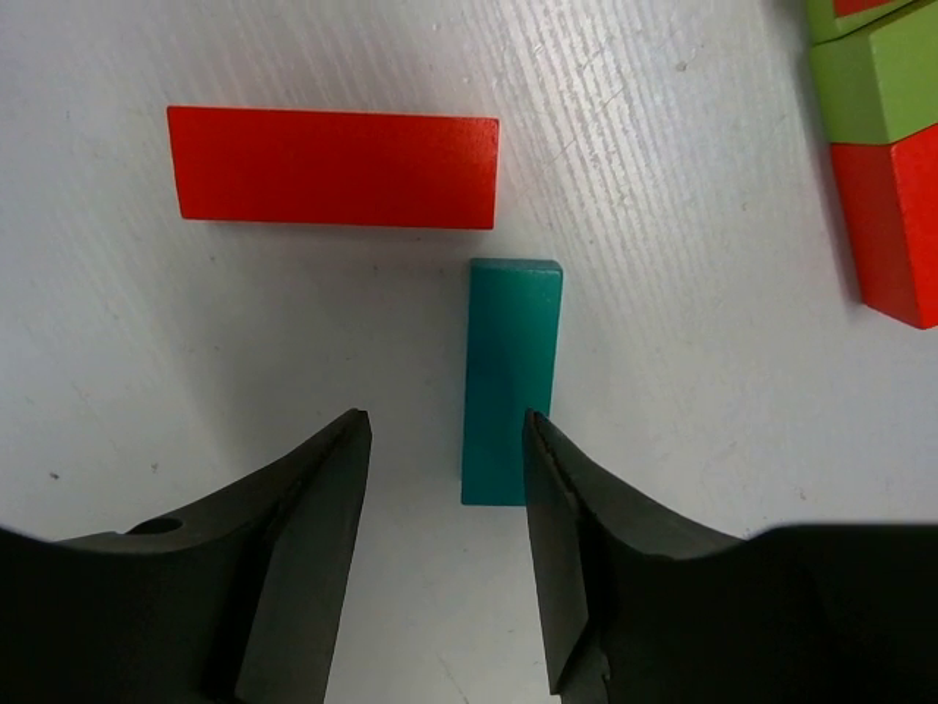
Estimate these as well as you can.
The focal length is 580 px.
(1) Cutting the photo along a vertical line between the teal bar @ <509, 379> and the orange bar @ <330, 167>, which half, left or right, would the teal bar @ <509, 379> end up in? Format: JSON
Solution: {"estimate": "right"}
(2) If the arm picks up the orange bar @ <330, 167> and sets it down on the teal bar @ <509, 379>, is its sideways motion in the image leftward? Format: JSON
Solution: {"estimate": "no"}
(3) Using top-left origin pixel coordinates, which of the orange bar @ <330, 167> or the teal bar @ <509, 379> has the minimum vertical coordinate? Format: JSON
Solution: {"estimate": "the orange bar"}
